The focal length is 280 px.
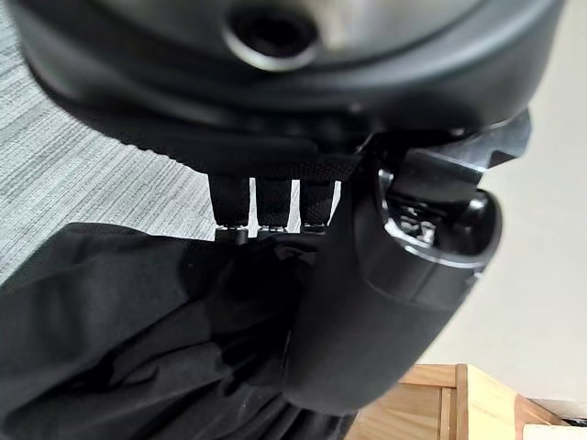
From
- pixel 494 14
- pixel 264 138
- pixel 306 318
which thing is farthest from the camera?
pixel 306 318

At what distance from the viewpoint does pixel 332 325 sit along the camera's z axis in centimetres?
8.3

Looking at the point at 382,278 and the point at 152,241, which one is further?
the point at 152,241

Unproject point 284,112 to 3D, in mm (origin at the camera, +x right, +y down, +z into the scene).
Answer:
(-4, -24, 56)

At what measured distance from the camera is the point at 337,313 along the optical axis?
0.080 metres

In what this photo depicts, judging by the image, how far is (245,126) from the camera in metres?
0.060

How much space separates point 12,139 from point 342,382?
0.786 meters

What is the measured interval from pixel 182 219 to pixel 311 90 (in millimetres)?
661

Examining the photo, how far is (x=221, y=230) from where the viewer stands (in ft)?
0.489

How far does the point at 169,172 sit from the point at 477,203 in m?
0.710

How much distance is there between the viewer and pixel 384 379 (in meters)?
0.092

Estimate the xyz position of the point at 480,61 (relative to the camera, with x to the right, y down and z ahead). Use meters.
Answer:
(0.031, -0.030, 0.049)

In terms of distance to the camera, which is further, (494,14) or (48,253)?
(48,253)

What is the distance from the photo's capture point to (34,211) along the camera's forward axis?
1.738 feet

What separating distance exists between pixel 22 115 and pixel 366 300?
81.7cm

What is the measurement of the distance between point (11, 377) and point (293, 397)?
0.090m

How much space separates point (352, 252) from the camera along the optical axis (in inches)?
2.83

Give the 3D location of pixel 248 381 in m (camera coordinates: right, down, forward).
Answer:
(-0.022, 0.057, 0.105)

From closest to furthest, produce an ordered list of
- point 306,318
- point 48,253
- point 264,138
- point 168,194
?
point 264,138 → point 306,318 → point 48,253 → point 168,194

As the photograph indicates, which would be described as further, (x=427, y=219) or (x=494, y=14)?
(x=427, y=219)

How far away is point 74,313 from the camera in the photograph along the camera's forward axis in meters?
0.103

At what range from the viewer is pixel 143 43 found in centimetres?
4.7
